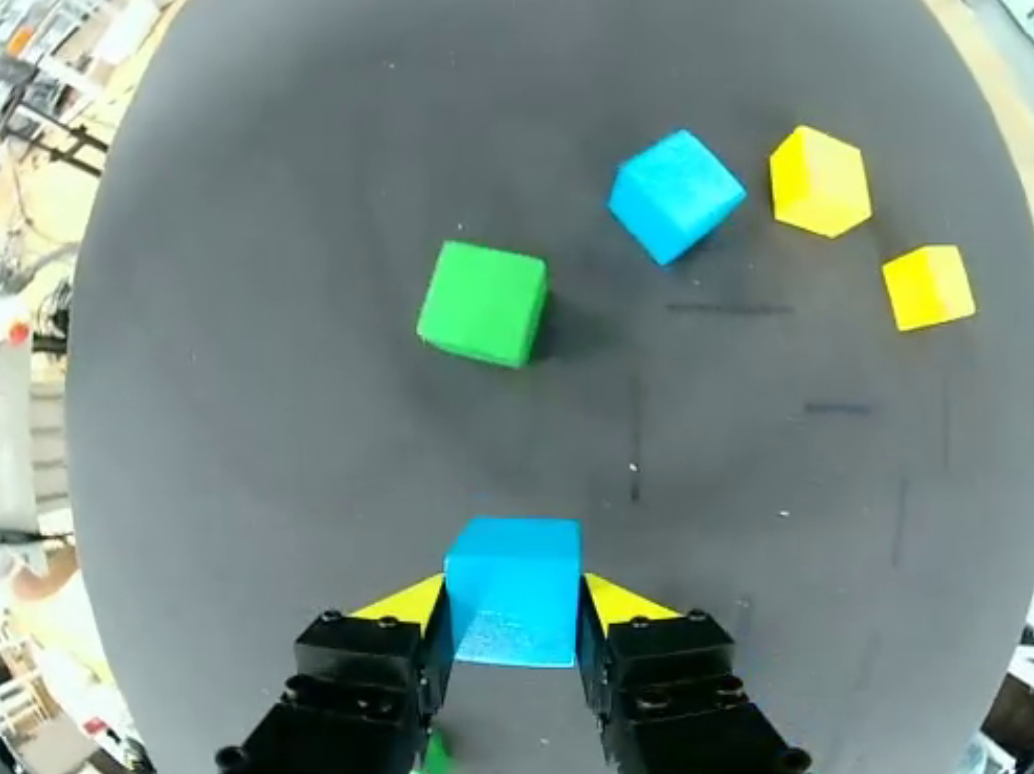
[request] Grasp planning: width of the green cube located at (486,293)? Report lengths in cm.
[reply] about 3.1 cm
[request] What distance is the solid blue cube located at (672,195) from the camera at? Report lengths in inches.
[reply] about 4.5 in
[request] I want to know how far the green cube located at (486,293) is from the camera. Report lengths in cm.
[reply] about 11.7 cm
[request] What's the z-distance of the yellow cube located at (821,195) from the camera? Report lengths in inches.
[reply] about 4.5 in
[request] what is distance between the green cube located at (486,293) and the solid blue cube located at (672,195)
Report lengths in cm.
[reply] about 6.3 cm
